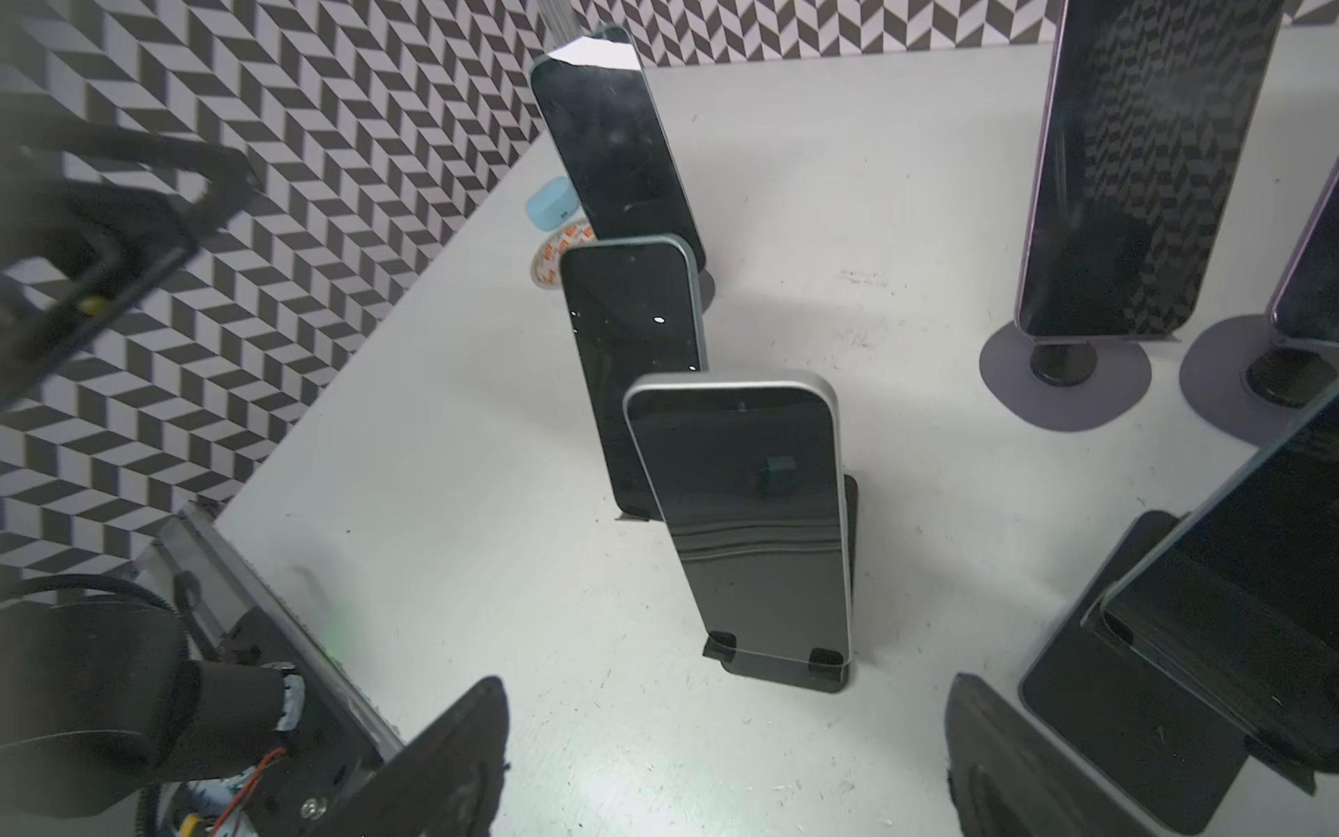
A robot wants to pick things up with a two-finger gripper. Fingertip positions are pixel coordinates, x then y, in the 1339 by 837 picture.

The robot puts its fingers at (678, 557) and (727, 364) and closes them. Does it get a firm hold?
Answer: Yes

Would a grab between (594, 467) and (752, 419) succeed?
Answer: No

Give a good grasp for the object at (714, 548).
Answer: [[629, 450], [870, 465]]

